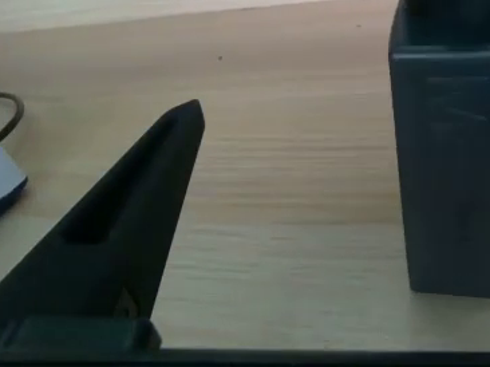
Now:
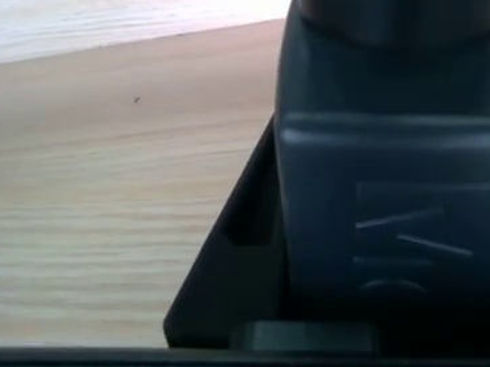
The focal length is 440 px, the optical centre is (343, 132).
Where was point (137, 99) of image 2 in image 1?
[219, 58]
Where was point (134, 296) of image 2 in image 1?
[256, 189]
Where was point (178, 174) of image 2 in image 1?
[271, 112]
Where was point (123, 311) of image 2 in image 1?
[250, 198]
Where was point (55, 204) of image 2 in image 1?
hidden
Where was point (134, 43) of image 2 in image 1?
[205, 14]
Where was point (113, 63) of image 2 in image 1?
[189, 29]
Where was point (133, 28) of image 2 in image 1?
[205, 0]
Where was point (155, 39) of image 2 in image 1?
[224, 11]
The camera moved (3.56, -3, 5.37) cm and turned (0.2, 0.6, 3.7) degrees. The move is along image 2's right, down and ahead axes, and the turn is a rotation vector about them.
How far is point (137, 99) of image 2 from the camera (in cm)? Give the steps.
Match in image 1: (219, 58)
Lens distortion: small
Without the rotation = (219, 58) rotated by (-0.2, -0.6, -3.7) degrees = (210, 68)
Disparity in x = 210 - 137 = 73 px
Pixels from centre = 210 - 343 = -133 px
Depth = (focal length * move right - pixels from centre * move ahead) / disparity = (440 * 3.56 - (-133) * 5.37) / 73 = (1566.4 - (-714.21)) / 73 = 2280.61 / 73 = 31.2 cm
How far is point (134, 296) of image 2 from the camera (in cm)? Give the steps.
Match in image 1: (256, 189)
Lens distortion: small
Without the rotation = (256, 189) rotated by (-0.2, -0.6, -3.7) degrees = (255, 196)
Disparity in x = 255 - 134 = 121 px
Pixels from centre = 255 - 343 = -88 px
Depth = (focal length * move right - pixels from centre * move ahead) / disparity = (440 * 3.56 - (-88) * 5.37) / 121 = (1566.4 - (-472.56)) / 121 = 2038.96 / 121 = 16.9 cm
